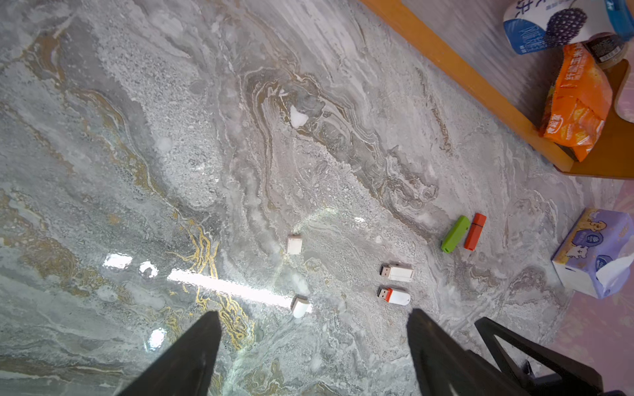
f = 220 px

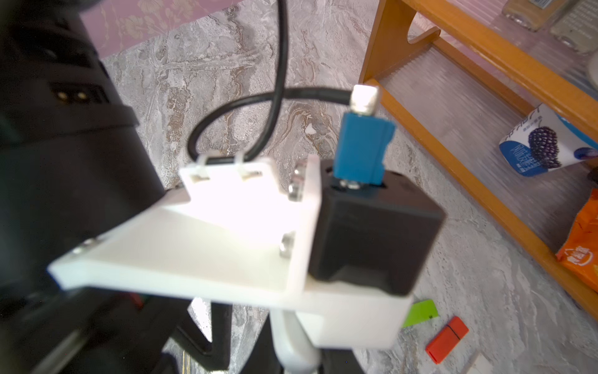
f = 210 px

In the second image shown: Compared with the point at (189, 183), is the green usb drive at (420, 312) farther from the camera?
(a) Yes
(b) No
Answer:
(a)
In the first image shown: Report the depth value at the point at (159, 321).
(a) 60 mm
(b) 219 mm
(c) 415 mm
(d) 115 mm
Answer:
(b)
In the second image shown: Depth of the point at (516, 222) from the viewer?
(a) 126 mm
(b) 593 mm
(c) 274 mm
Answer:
(c)
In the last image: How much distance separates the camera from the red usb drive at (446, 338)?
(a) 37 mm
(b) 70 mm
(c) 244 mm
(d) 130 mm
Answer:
(c)
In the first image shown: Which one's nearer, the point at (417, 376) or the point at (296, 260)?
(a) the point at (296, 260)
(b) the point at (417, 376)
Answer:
(b)
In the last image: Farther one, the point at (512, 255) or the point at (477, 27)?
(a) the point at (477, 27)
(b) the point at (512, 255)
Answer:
(b)
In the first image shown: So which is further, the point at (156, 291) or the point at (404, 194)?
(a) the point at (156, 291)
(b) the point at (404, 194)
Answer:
(b)
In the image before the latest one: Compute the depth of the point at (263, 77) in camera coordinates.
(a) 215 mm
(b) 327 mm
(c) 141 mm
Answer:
(a)
